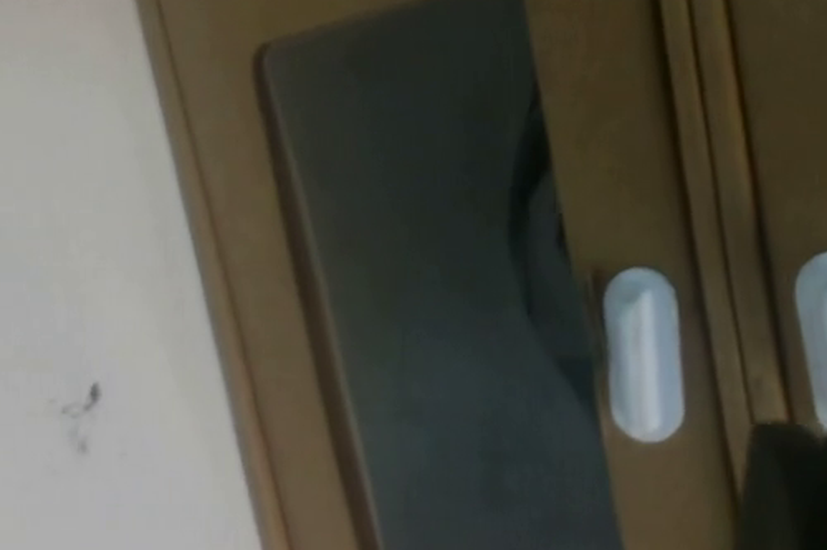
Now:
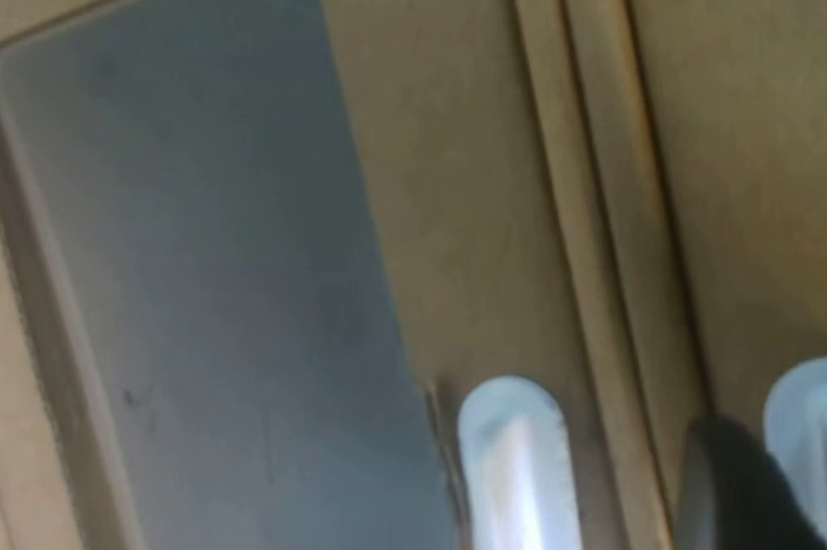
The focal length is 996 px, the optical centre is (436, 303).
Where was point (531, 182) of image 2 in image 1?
[657, 145]
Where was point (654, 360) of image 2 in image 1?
[734, 259]
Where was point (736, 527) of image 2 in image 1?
on the gripper
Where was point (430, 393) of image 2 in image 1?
[587, 282]
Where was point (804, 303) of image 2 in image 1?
out of view
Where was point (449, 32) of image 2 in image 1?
[605, 47]
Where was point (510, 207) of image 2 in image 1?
[642, 161]
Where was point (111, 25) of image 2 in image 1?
[356, 33]
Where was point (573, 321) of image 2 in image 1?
[681, 235]
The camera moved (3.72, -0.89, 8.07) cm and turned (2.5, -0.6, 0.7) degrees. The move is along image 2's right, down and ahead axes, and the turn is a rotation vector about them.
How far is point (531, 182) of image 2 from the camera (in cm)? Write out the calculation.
Same point in image 1: (657, 145)
Lens distortion: small
Corrected for the turn = (657, 145) rotated by (-2.5, 0.6, -0.7) degrees = (665, 186)
Shift in x = 665 - 531 = 134 px
Pixels from centre = 665 - 436 = 229 px
Depth = (focal length * move right - pixels from centre * move ahead) / shift = (996 * 3.72 - 229 * 8.07) / 134 = (3705.12 - 1848.03) / 134 = 1857.09 / 134 = 13.9 cm
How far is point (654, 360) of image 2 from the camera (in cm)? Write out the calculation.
Same point in image 1: (734, 259)
Lens distortion: small
Corrected for the turn = (734, 259) rotated by (-2.5, 0.6, -0.7) degrees = (745, 299)
Shift in x = 745 - 654 = 91 px
Pixels from centre = 745 - 436 = 309 px
Depth = (focal length * move right - pixels from centre * move ahead) / shift = (996 * 3.72 - 309 * 8.07) / 91 = (3705.12 - 2493.63) / 91 = 1211.49 / 91 = 13.3 cm
